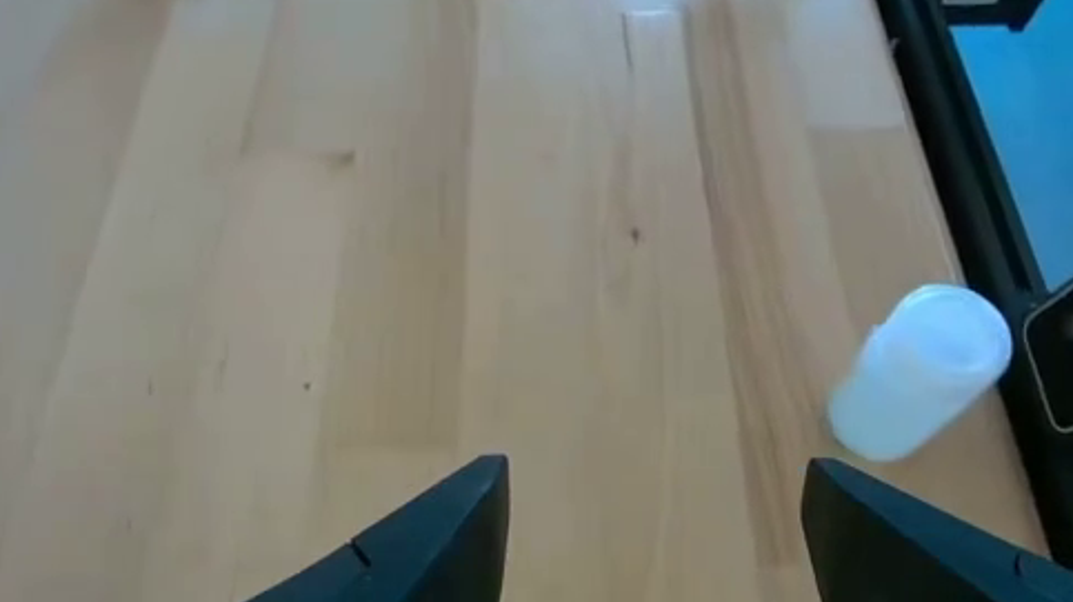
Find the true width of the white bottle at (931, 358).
That'd be about 32mm.
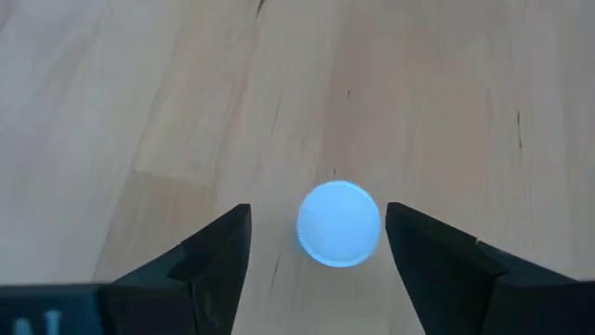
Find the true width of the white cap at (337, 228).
That'd be about 26mm.
